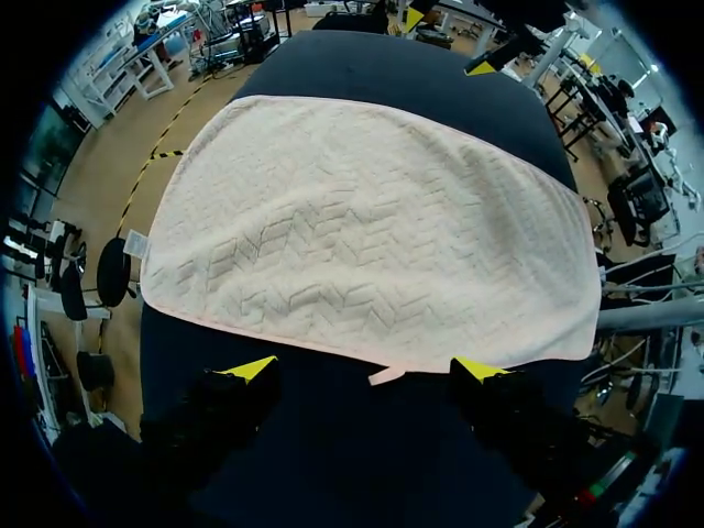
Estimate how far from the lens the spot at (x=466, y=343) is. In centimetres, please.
Roughly 21.9 cm.
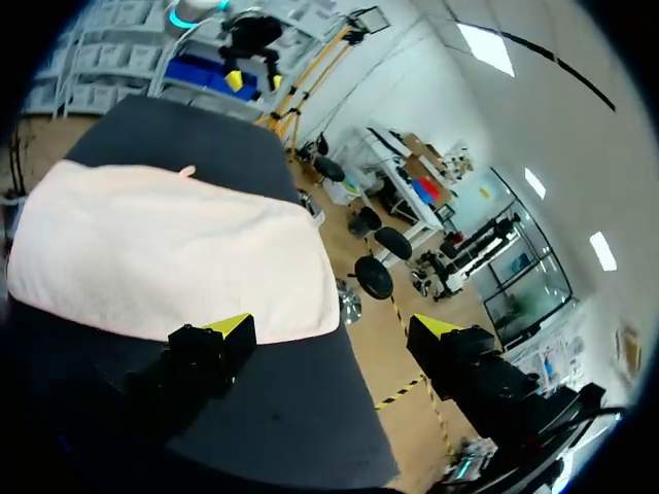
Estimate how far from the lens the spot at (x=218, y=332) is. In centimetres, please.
Roughly 7.3 cm.
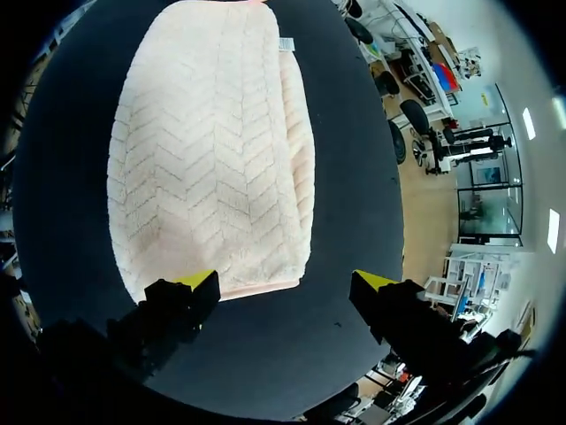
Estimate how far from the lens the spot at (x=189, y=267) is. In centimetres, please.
Roughly 14.3 cm.
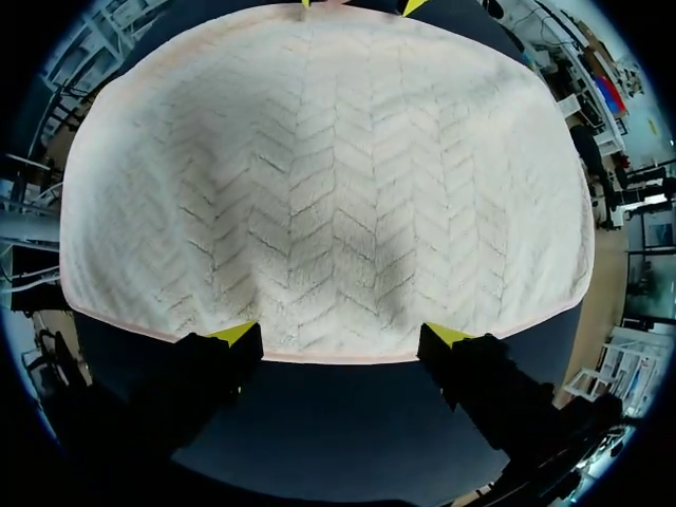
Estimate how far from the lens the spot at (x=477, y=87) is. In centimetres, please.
Roughly 13.9 cm.
